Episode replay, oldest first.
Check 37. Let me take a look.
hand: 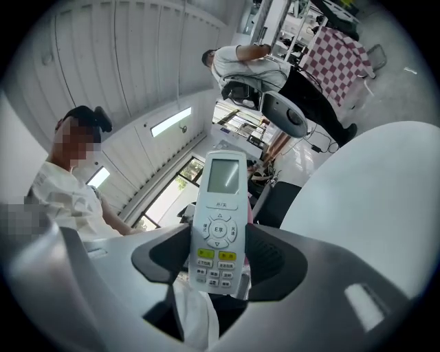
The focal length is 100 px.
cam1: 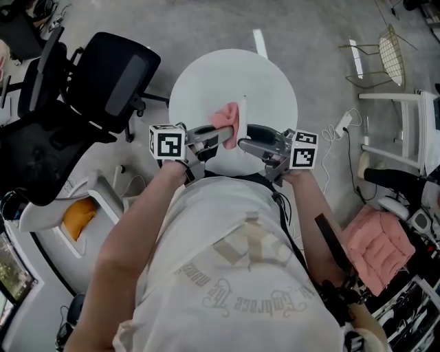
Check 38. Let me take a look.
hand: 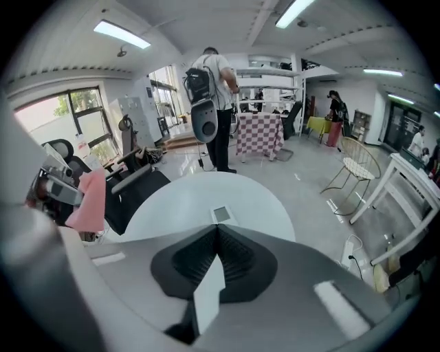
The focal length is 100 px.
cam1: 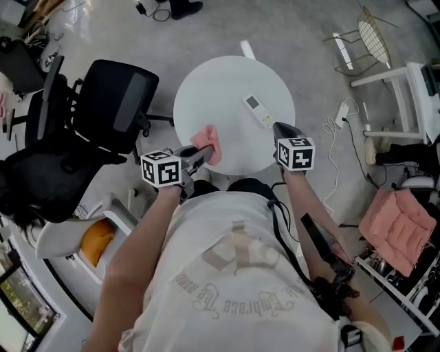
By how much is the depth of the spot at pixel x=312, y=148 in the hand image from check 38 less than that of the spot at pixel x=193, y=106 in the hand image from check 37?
87 centimetres

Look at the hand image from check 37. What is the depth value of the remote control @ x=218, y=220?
around 9 centimetres

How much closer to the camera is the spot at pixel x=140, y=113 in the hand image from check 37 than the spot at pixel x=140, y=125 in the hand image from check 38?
100 centimetres

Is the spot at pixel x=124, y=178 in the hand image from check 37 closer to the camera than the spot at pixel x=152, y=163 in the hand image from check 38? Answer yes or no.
yes

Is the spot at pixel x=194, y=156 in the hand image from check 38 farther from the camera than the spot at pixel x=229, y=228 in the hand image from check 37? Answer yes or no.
yes

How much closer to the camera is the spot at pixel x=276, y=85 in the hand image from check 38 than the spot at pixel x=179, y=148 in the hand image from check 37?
131 centimetres

